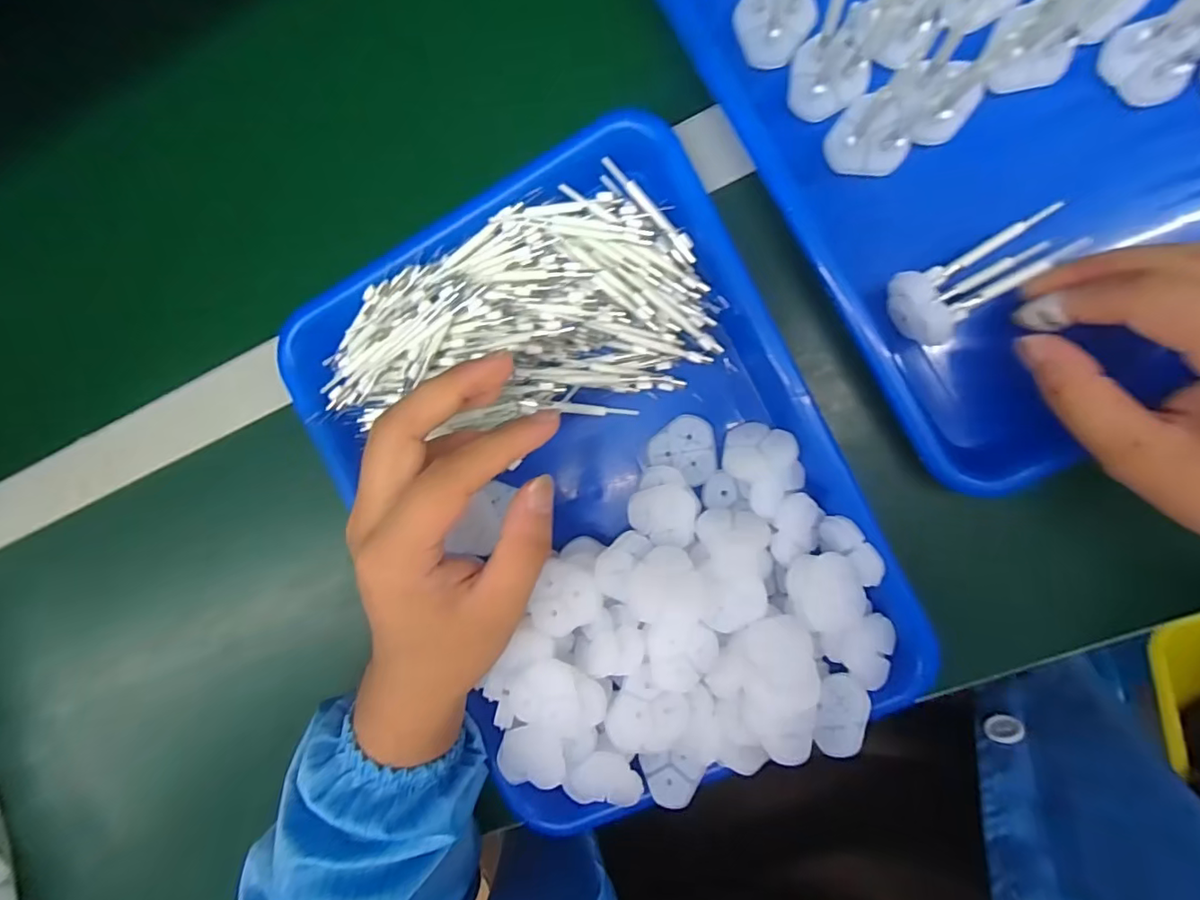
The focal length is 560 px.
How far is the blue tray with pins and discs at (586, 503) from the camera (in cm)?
29.2
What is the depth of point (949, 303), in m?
0.249
